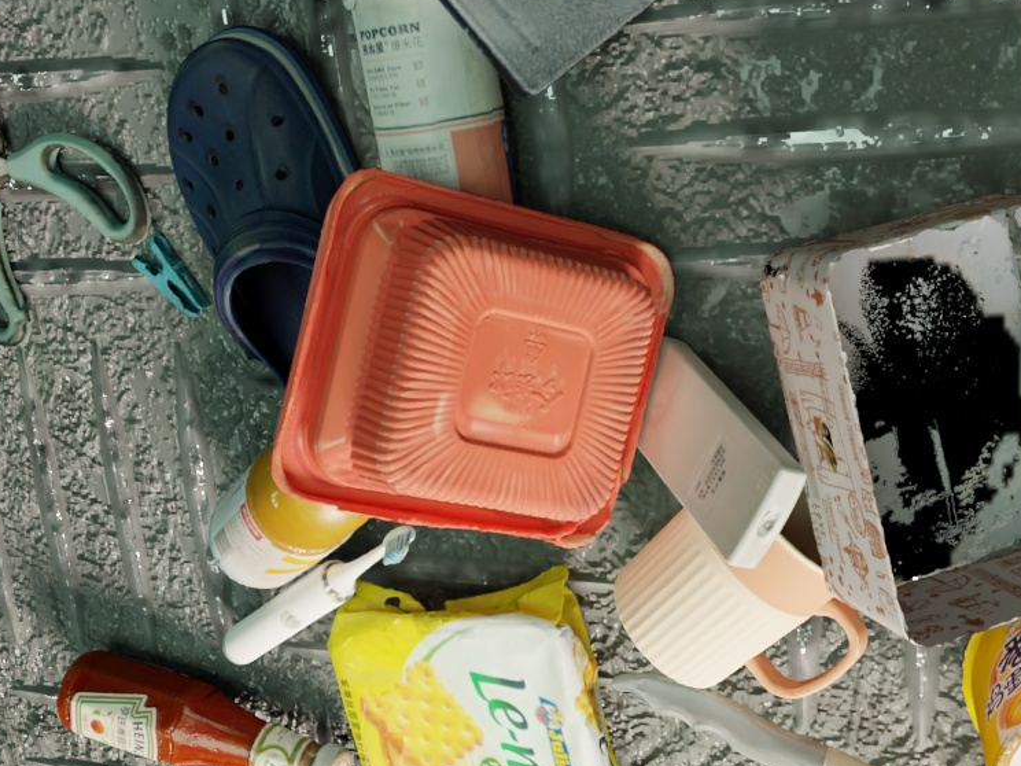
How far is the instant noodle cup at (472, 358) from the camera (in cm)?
59.8
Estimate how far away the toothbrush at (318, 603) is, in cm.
75.2
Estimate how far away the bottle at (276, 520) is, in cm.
70.5
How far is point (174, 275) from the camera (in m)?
0.759
